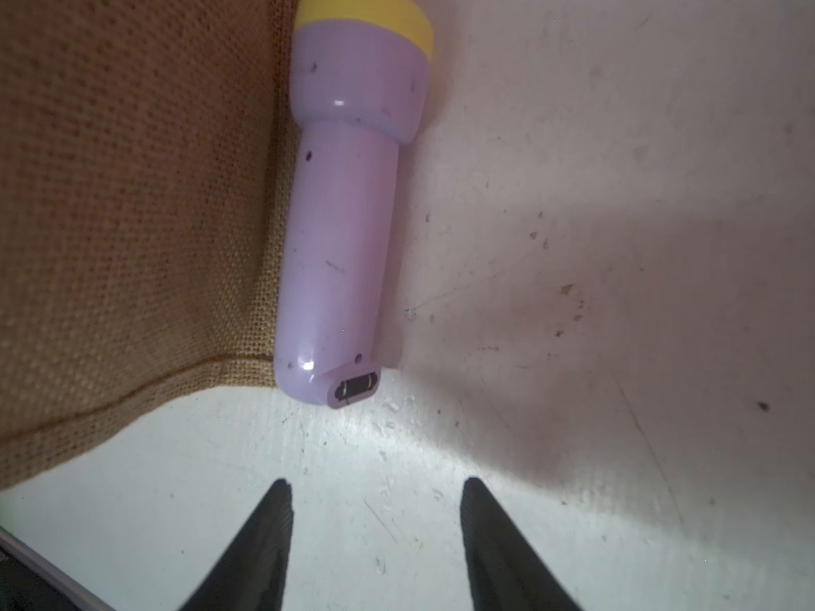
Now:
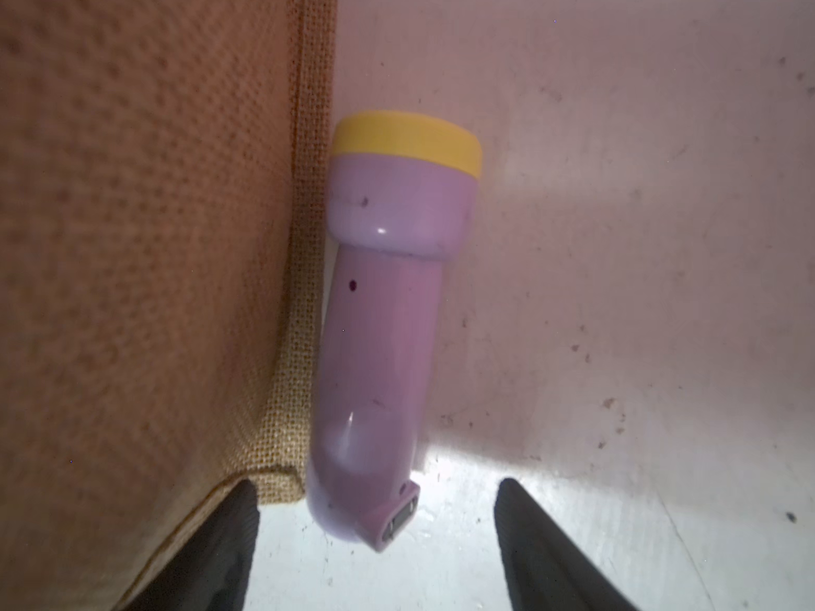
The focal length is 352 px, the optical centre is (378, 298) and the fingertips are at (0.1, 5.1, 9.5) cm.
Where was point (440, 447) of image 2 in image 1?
[404, 341]
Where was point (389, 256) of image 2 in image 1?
[340, 125]
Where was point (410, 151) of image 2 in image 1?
[354, 13]
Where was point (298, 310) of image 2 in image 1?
[279, 213]
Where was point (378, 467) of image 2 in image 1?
[333, 330]
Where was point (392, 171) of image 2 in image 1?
[338, 35]
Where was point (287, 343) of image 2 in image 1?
[272, 245]
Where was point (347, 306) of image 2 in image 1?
[305, 175]
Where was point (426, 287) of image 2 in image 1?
[377, 159]
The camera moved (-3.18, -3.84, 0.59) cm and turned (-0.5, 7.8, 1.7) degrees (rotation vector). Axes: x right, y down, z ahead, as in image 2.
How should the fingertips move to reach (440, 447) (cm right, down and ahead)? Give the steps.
In image 1: (404, 341)
Lens distortion: small
With the camera's turn undone = (404, 341) rotated by (0.5, -7.8, -1.7) degrees = (357, 338)
Parallax in y = 338 - 447 = -109 px
Pixels from centre = 338 - 298 = 40 px
Depth = (focal length * move down - pixels from centre * move ahead) / parallax = (352 * (-3.84) - 40 * 0.59) / (-109) = (-1351.68 - 23.6) / (-109) = -1375.28 / (-109) = 12.6 cm
Right of the camera ≈ 2.3 cm
Down from the camera ≈ 5.0 cm
Offset = (right, down, depth) - fingertips = (2.3, 5.0, 12.6) - (0.1, 5.1, 9.5) = (2.2, -0.1, 3.1) cm
Between the fingers? no
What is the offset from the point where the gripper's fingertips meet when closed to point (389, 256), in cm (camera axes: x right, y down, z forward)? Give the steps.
In image 1: (340, 125)
Lens distortion: small
With the camera's turn undone = (340, 125) rotated by (0.5, -7.8, -1.7) degrees = (285, 119)
Parallax in y = 119 - 256 = -137 px
Pixels from centre = 119 - 298 = -179 px
Depth = (focal length * move down - pixels from centre * move ahead) / parallax = (352 * (-3.84) - (-179) * 0.59) / (-137) = (-1351.68 - (-105.61)) / (-137) = -1246.07 / (-137) = 9.1 cm
Right of the camera = (x - centre x) * depth / focal length = (389 - 378) * 9.1 / 352 = 0.3 cm
Down from the camera = (y - centre y) * depth / focal length = (256 - 298) * 9.1 / 352 = -1.1 cm
Offset = (right, down, depth) - fingertips = (0.3, -1.1, 9.1) - (0.1, 5.1, 9.5) = (0.2, -6.2, -0.4) cm
Between the fingers? no
